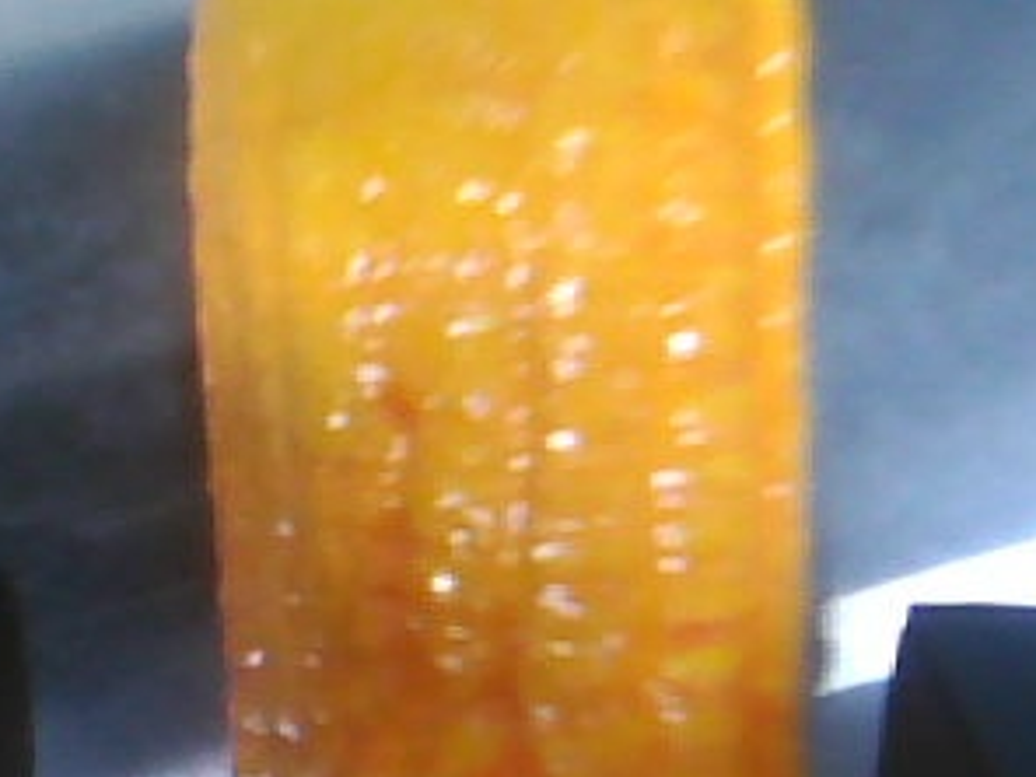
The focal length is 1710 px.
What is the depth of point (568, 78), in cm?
11.6
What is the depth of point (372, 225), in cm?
11.5
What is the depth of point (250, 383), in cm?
12.0
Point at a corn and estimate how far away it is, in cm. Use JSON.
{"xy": [498, 57], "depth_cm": 11.6}
